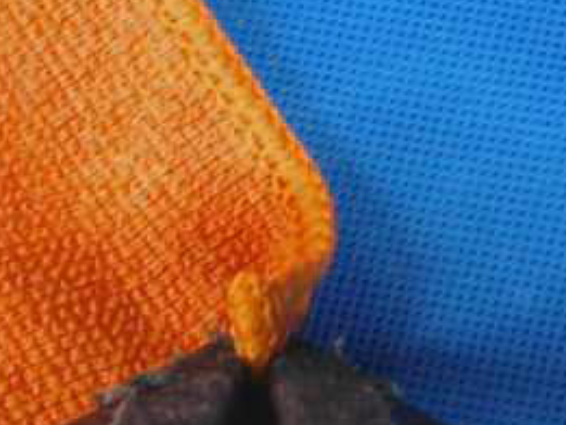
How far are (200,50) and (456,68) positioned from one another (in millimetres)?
32

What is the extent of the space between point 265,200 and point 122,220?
0.060 feet

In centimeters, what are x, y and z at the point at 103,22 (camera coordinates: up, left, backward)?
(2.4, 2.3, -18.2)

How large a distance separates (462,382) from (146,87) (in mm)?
54

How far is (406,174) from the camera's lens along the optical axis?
0.17m

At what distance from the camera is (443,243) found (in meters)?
0.17

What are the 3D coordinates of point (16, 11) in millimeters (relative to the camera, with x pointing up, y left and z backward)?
(26, 34, -183)

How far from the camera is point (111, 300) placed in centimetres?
17.4

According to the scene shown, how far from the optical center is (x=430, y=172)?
0.567 ft

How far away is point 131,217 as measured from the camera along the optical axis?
6.96 inches

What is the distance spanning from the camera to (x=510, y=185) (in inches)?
6.77

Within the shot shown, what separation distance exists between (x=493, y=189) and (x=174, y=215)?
0.04 metres

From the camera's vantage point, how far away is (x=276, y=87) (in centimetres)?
17.7

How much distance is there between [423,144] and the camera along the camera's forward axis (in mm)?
174

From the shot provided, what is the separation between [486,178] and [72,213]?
5.2cm

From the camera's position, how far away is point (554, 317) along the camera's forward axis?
168 millimetres

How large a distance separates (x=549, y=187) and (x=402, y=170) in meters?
0.02

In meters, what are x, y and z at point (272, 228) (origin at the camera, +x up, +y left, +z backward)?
(-0.002, 0.001, -0.173)
